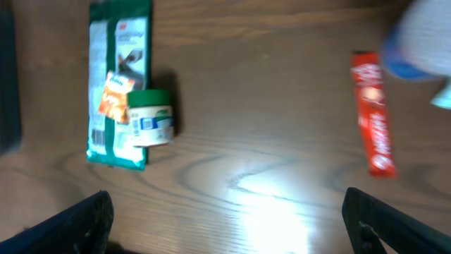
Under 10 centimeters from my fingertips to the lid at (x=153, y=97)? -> No
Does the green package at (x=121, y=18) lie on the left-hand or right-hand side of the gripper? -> left
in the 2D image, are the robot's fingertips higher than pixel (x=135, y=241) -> Yes
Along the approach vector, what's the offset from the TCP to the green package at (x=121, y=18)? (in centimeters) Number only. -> 36.0
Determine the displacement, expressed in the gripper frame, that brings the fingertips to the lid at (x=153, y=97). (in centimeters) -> 10.4 to the left, then 3.0 down, then 25.0 forward
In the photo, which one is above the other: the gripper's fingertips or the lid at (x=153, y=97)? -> The lid at (x=153, y=97)
